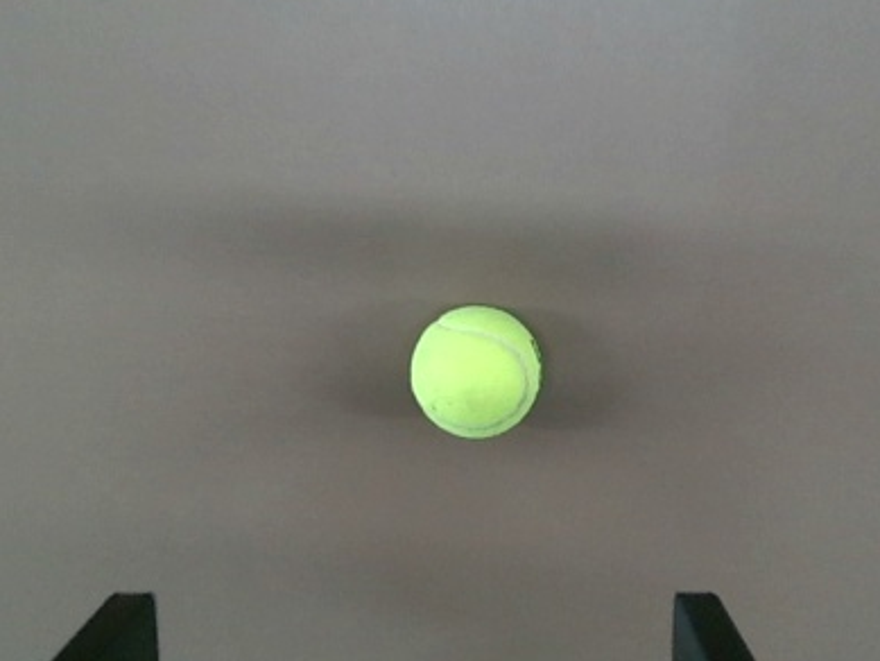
How wide is the yellow-green tennis ball near (478, 361), so I know how far to open the claw? 6.4 centimetres
